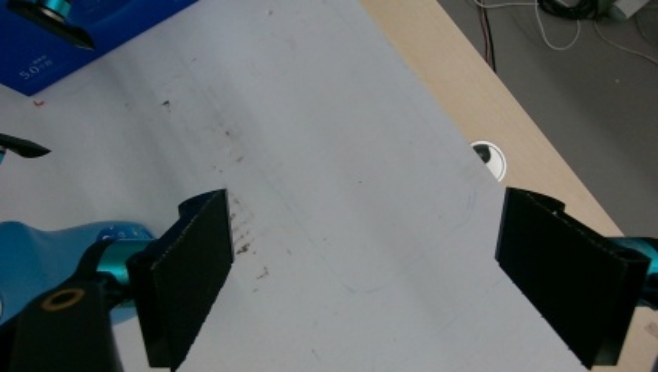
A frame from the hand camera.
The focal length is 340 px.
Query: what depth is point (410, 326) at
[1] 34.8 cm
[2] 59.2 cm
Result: 1
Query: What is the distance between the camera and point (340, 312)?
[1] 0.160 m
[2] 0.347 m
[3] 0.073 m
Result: 2
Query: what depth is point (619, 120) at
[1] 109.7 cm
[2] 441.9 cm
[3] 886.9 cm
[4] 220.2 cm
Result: 1
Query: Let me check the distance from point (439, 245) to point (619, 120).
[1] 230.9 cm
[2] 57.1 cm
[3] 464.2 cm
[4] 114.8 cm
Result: 4
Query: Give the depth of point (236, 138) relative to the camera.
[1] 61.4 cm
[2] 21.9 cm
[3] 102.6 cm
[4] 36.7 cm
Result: 4
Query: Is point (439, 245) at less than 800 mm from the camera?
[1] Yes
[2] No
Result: 1
